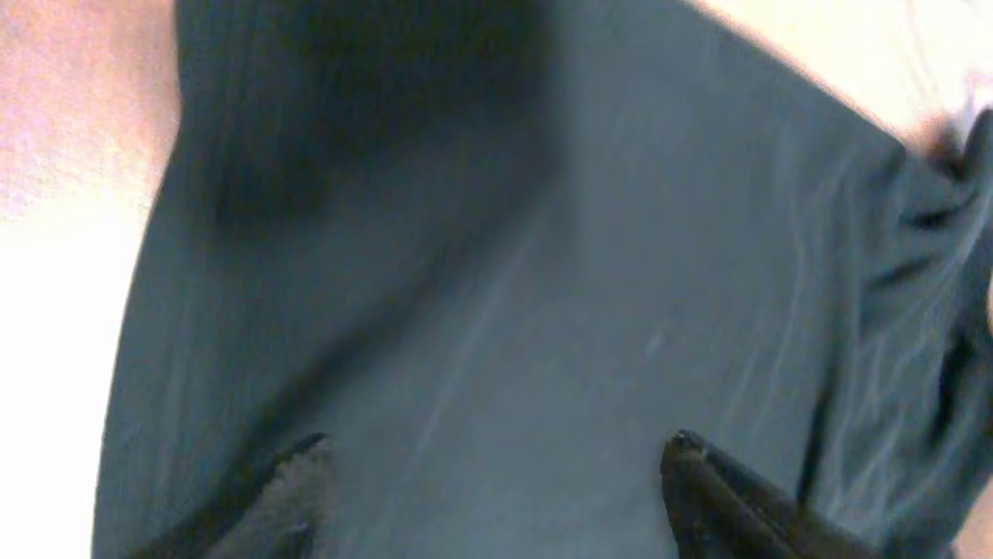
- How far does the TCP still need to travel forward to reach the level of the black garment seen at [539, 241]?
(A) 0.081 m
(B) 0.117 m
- (B) 0.117 m
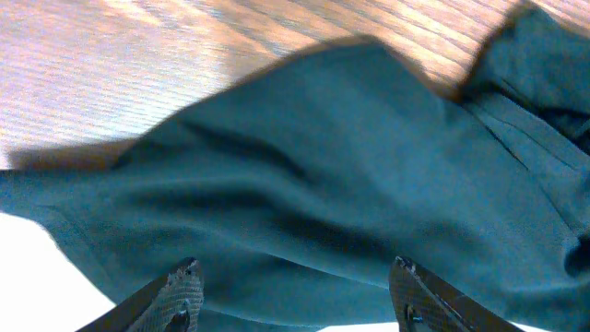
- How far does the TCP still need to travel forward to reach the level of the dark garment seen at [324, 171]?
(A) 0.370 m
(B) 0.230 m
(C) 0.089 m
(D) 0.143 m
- (D) 0.143 m
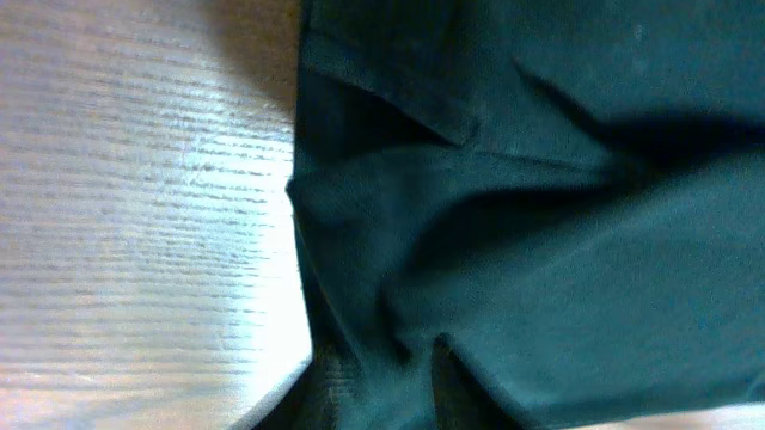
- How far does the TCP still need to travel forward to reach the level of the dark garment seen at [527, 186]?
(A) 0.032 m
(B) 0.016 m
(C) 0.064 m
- (C) 0.064 m
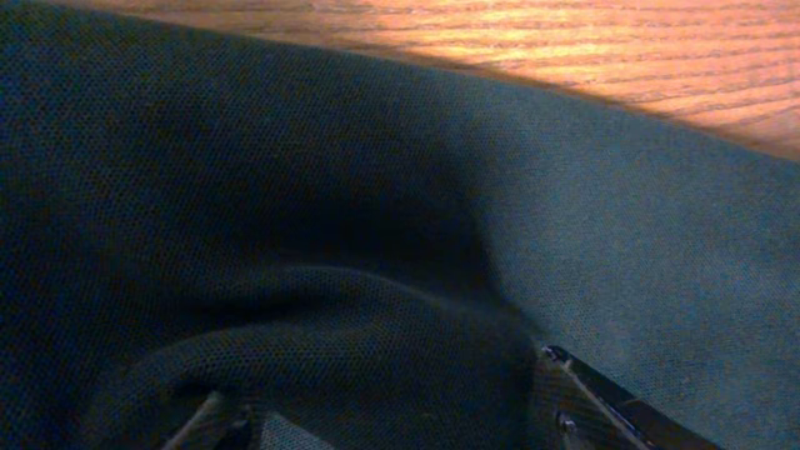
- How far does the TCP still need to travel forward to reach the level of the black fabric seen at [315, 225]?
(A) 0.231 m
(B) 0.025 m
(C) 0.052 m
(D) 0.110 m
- (B) 0.025 m
